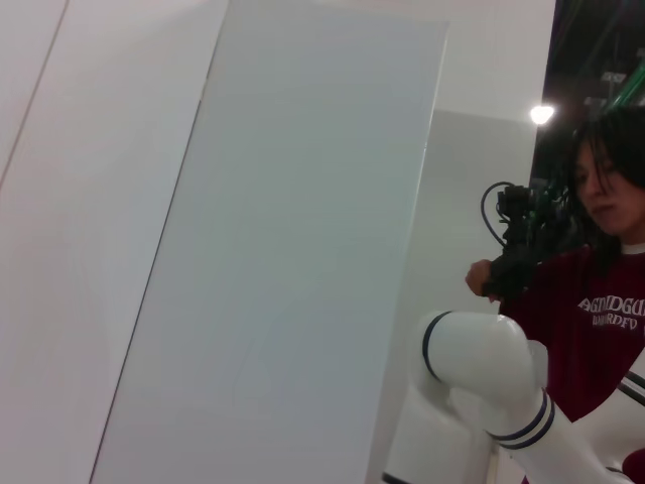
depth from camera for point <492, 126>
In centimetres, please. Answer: I'd say 215.6 centimetres.
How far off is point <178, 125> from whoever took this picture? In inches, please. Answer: Approximately 38.6 inches.
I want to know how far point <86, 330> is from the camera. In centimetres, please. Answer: It's roughly 80.6 centimetres from the lens.
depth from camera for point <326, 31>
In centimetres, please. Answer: Point <326, 31> sits about 108.8 centimetres away.
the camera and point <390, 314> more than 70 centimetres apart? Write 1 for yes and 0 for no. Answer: 1
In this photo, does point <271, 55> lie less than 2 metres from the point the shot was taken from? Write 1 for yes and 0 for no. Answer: 1
